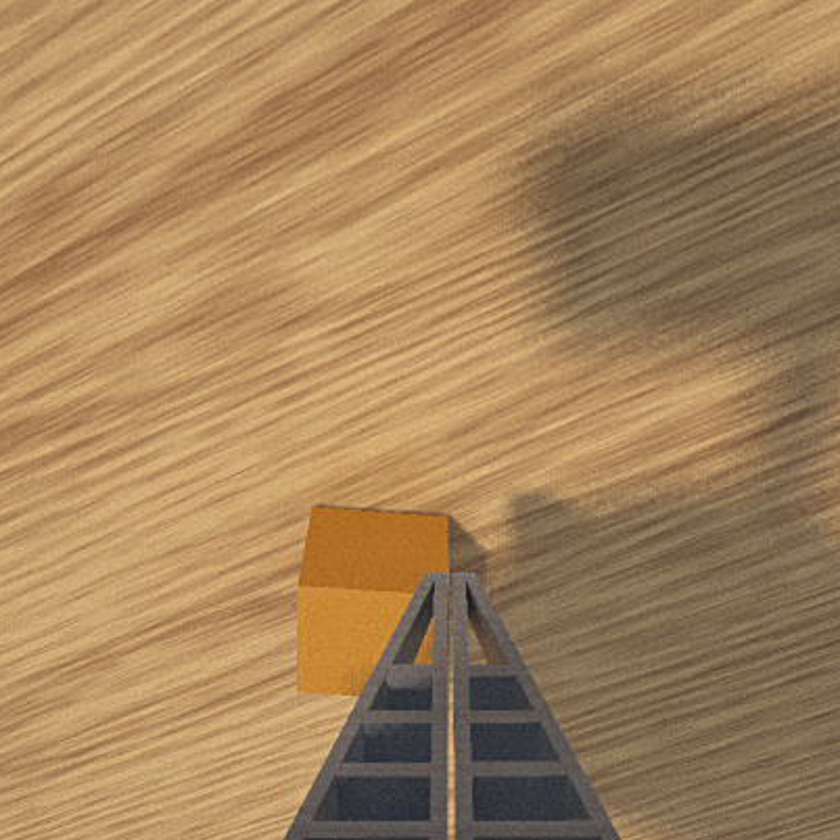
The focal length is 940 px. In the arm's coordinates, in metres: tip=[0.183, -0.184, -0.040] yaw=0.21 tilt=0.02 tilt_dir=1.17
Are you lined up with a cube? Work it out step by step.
Cube: at (360, 592)
Where the gripper would land: (445, 417)
Gap right in the picture ≈ -0.014 m
Gap up in the picture ≈ -0.018 m
Picture right, in the arm's axes = (cos(yaw), sin(yaw)) = (cos(0.21), sin(0.21)) = (0.978, 0.208)
Picture up, in the arm's axes = (-sin(yaw), cos(yaw)) = (-0.208, 0.978)
Move = gap right × picture right + gap up × picture up = -0.014 × (0.978, 0.208) + (-0.018) × (-0.208, 0.978) = (-0.010, -0.021) m
Target = tip + move = (0.183, -0.184) + (-0.010, -0.021) = (0.173, -0.205) m
Distance to move = √((-0.010)² + (-0.021)²) = 0.023 m
Lined up (within 0.02 m)? 0.023 ≥ 0.02, so no
